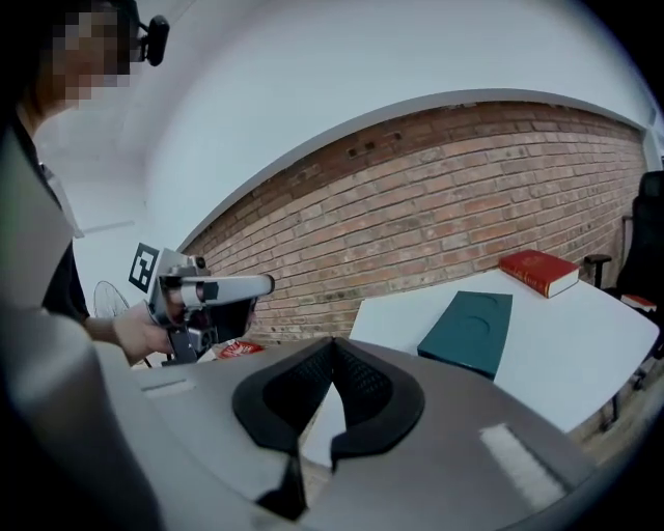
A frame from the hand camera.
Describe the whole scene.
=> The view is a wide fisheye shot of a room with white walls and a section of red brick. A white table holds a teal box and a thick red book, with a black office chair at the far right. On the left, a person with a device on their head grips a piece of handheld equipment, and black gripper fingers fill the lower middle.
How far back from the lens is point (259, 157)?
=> approx. 0.544 m
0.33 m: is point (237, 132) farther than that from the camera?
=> yes
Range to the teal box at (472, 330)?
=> approx. 0.238 m
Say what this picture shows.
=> A wrist-camera view shows black gripper fingers in front of a white table with a teal box and a red book, while a person holds a handheld device on the left.
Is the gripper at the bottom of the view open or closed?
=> Closed, with the tips touching
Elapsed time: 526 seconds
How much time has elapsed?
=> The elapsed time is 526 seconds.
